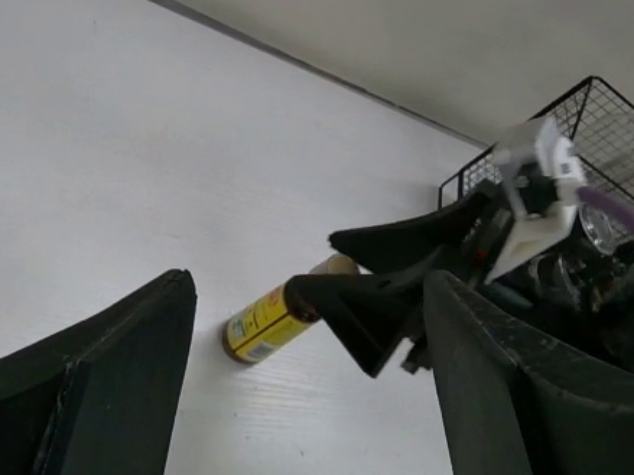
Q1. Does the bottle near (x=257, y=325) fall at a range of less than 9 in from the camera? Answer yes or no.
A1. no

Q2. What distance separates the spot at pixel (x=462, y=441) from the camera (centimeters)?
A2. About 10.9 cm from the camera.

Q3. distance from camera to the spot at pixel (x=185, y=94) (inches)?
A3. Depth: 22.2 in.

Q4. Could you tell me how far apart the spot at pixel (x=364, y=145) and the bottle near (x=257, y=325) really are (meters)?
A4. ~0.331 m

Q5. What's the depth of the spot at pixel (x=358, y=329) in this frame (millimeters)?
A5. Depth: 336 mm.

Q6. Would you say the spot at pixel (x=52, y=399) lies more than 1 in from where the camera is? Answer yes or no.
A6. yes

